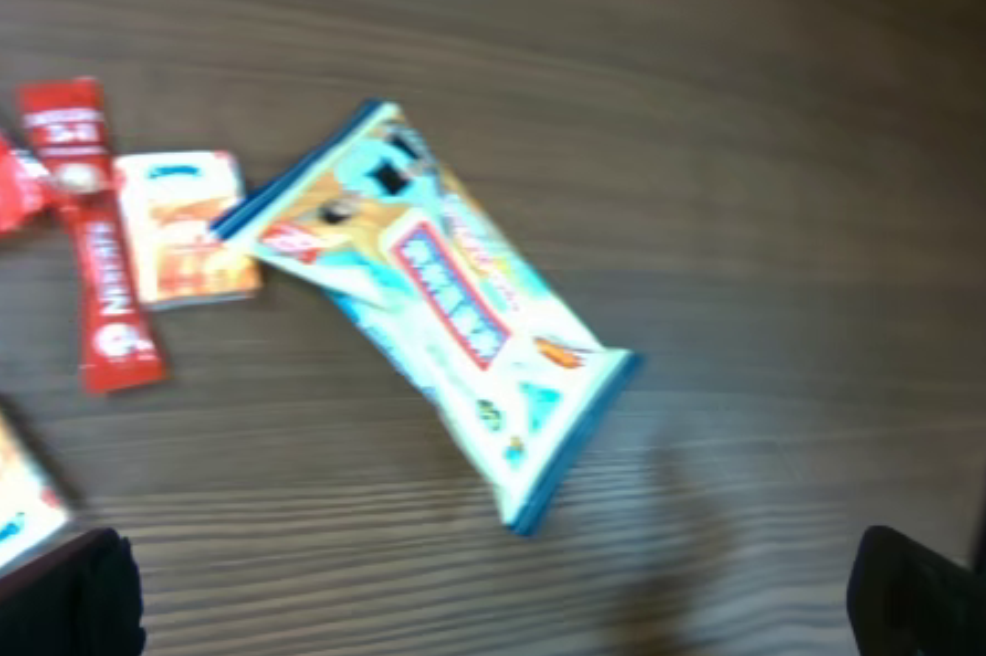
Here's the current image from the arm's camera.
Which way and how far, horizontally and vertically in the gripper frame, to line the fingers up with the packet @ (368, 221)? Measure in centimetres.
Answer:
Left by 6.4 cm, then down by 4.5 cm
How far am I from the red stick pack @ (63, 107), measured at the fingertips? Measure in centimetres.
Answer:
About 35.6 cm
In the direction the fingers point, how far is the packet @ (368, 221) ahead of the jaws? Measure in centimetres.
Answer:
About 27.4 cm
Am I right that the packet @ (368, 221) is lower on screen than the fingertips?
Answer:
No
